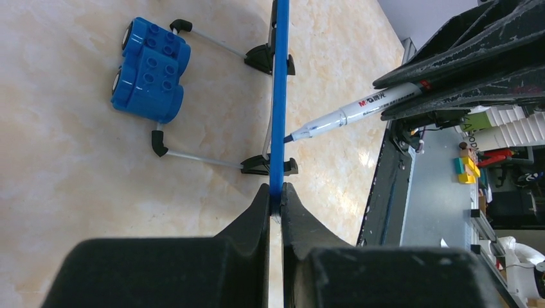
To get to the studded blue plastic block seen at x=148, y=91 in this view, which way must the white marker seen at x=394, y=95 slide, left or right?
left
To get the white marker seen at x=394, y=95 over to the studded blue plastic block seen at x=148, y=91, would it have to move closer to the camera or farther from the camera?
farther
